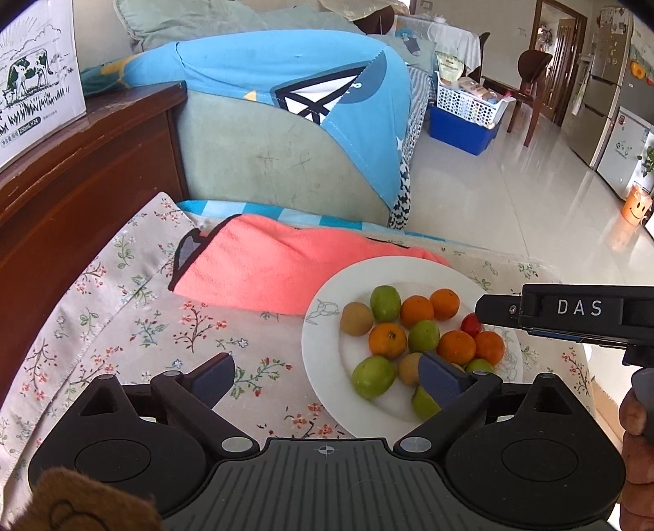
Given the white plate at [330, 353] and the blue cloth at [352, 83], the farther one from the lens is the blue cloth.
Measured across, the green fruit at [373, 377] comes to 3.4 centimeters.
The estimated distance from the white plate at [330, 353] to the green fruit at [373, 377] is 4.5 centimeters.
